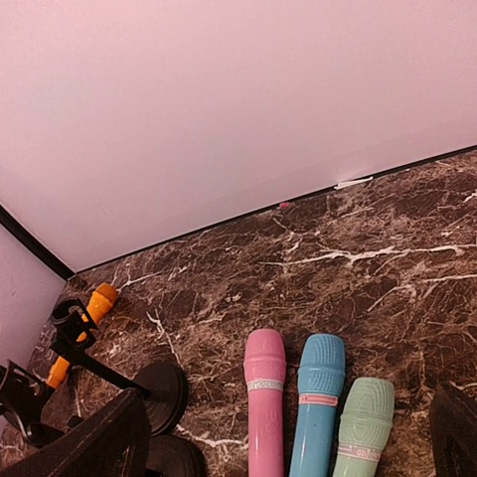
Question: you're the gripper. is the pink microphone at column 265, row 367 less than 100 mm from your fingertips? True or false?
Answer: False.

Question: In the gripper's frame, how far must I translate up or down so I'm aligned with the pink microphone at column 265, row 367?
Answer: Down: 166 mm.

